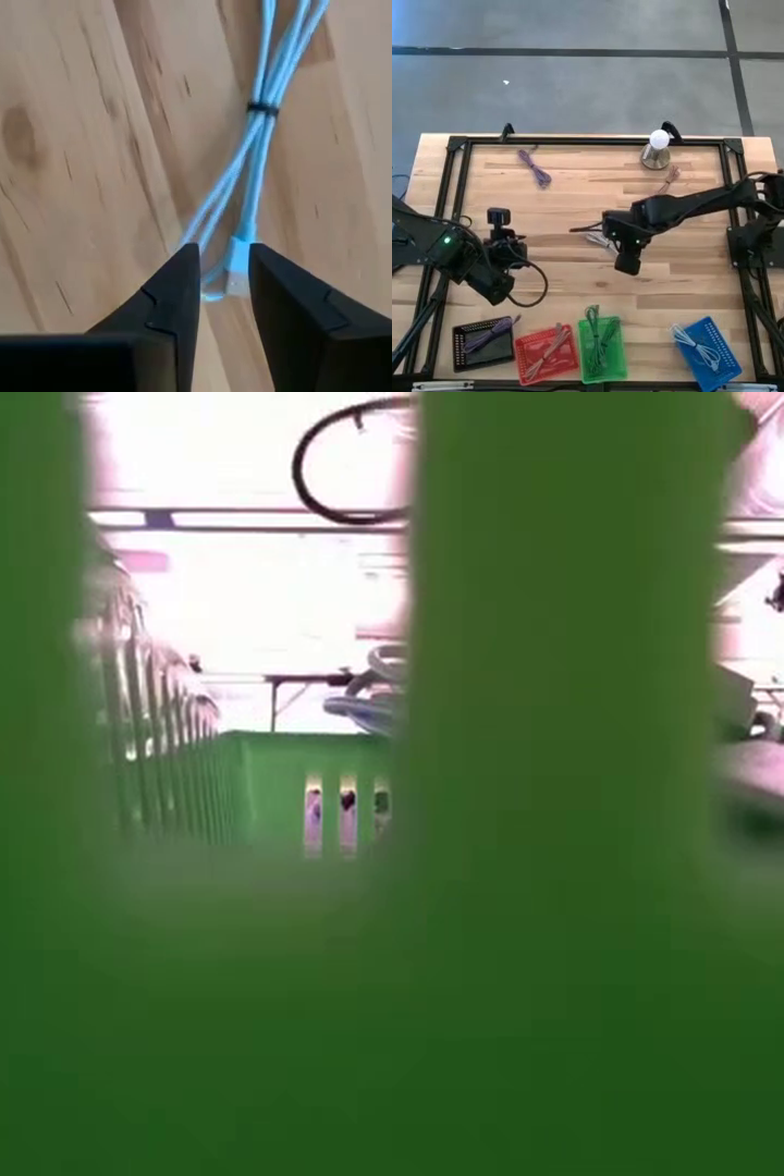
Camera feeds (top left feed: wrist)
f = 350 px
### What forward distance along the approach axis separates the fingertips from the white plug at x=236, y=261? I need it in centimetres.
Something like 4.8 centimetres.

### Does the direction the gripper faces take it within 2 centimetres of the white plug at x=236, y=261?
No

